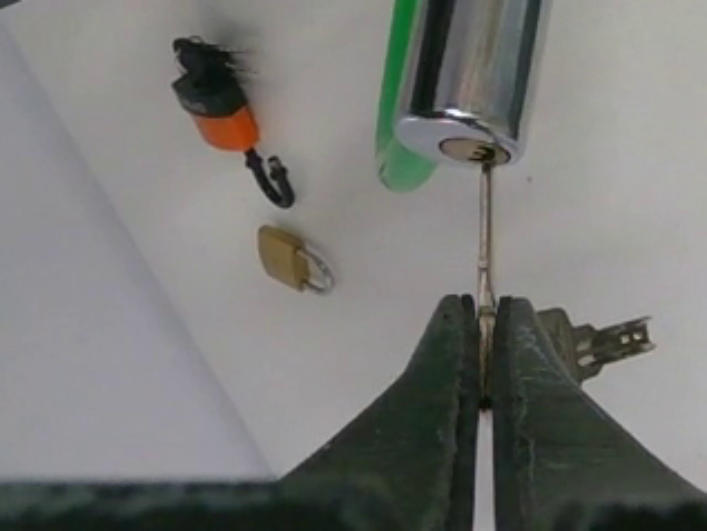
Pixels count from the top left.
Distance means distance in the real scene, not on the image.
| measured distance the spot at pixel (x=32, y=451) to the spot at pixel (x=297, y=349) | 0.212 meters |
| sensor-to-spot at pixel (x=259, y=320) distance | 0.696 meters |
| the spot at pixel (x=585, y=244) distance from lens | 0.422 meters |
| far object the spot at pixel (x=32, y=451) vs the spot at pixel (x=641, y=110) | The spot at pixel (x=32, y=451) |
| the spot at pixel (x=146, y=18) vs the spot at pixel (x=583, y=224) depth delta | 0.191 meters |
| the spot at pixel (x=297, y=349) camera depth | 0.678 meters |
